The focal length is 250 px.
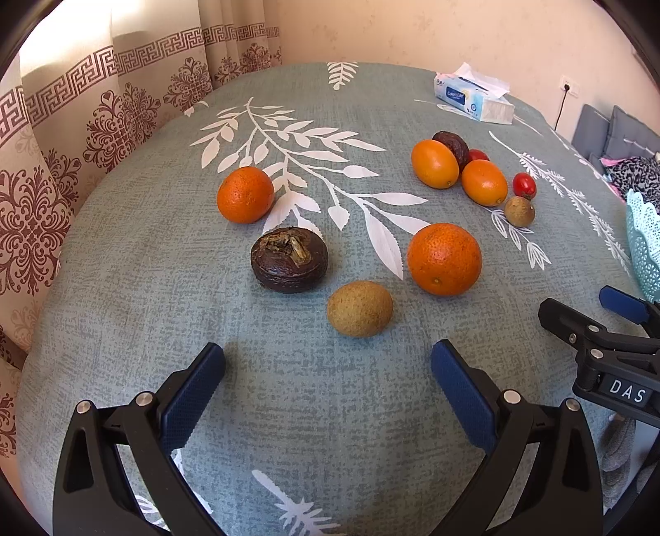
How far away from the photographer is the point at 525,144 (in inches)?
10.04

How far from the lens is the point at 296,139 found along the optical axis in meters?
0.232

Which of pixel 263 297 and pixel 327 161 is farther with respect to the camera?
pixel 327 161

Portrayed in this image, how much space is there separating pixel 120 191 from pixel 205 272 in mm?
156

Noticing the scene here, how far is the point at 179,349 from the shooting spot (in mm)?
109

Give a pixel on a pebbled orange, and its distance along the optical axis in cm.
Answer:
(444,259), 10.7 cm

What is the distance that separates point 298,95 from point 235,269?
0.333 m

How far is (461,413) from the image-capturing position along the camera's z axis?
0.071m

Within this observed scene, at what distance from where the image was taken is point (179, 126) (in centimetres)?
27.1

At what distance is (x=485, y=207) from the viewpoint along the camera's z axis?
17.4cm

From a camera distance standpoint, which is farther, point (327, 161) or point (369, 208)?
point (327, 161)

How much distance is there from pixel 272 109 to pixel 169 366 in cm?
32.2

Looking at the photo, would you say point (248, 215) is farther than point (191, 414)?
Yes

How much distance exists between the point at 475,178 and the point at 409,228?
0.240ft

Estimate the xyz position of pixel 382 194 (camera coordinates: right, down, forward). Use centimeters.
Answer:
(4.0, -5.7, 17.8)

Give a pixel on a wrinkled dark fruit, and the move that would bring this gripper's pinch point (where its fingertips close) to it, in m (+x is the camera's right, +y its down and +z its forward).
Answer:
(289, 259), offset (-0.017, -0.041, -0.013)

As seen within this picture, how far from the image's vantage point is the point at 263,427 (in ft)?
0.294

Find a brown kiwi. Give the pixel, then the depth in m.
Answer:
[359,308], 0.102 m

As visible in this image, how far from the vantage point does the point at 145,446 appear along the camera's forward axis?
4.1 cm

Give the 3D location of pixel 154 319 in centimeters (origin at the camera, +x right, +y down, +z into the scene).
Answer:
(-9.7, 2.6, 11.7)
